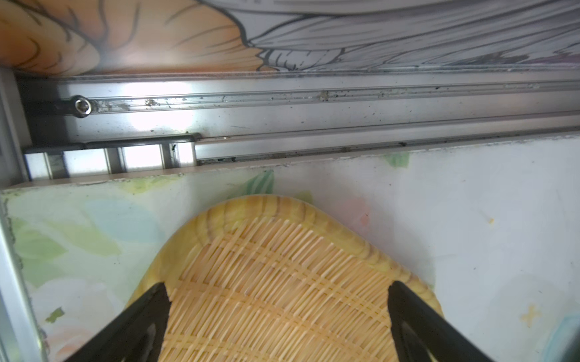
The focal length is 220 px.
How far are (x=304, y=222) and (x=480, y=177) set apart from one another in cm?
14.4

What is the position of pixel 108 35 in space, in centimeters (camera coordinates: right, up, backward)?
(-7.1, 5.3, -8.1)

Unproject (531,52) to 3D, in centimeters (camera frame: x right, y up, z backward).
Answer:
(17.0, 8.6, -16.3)

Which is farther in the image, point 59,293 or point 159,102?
point 159,102

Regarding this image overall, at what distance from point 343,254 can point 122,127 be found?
0.17m

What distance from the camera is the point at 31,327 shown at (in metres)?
0.12

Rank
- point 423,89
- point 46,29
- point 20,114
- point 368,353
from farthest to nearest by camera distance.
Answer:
point 423,89
point 368,353
point 20,114
point 46,29

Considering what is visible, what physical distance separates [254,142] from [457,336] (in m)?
0.12

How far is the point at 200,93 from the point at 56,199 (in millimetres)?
99

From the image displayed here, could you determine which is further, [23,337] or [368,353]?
[368,353]

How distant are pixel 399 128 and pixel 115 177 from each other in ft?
0.61

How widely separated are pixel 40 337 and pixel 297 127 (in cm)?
19.6

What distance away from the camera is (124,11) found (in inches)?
2.56

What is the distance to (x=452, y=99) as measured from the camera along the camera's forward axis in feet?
0.67

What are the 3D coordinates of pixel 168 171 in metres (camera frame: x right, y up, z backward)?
(-0.071, 0.005, -0.126)

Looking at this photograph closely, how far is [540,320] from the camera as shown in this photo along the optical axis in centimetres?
22.6

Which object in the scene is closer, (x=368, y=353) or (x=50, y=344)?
(x=50, y=344)

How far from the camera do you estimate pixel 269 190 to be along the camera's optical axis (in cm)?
13.5

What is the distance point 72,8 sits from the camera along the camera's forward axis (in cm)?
6.1

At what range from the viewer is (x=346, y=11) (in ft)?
0.25

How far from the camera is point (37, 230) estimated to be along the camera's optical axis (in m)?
0.11

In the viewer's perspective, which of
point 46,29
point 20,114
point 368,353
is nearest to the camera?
point 46,29

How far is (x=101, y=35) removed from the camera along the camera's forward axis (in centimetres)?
8.1
